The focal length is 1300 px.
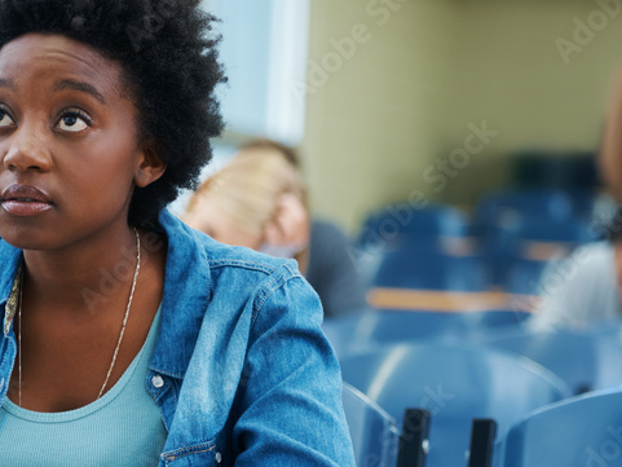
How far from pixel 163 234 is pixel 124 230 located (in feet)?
0.18

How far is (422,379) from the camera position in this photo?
2.40m

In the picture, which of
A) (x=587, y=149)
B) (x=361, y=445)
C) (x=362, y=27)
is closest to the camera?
(x=361, y=445)

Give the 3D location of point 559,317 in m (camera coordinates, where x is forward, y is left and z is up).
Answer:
(4.20, -0.80, -0.27)

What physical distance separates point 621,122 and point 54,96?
156 inches

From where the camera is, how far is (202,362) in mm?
1339

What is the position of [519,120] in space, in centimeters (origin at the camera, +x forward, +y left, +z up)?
(1379, -220, 119)

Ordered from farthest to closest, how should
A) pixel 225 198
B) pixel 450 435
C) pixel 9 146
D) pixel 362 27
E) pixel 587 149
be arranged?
pixel 587 149 > pixel 362 27 > pixel 225 198 > pixel 450 435 > pixel 9 146

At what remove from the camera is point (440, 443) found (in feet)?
7.82

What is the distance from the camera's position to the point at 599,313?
416 cm

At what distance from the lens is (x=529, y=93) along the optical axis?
45.2 feet

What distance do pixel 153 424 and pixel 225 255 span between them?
21 cm

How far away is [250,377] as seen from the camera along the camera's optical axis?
4.41ft

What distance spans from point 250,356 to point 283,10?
845 centimetres

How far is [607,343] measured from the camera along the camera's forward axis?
2.93 m

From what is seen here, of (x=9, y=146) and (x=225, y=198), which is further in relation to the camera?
(x=225, y=198)

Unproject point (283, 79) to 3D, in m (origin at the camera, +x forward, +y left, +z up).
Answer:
(9.66, 0.20, 1.15)

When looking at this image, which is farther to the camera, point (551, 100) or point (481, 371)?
point (551, 100)

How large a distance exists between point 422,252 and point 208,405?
5.81 m

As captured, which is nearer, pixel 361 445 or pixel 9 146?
pixel 9 146

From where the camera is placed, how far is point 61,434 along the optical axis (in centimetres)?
136

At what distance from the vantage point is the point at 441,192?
1341 centimetres

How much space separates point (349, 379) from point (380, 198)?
927 centimetres
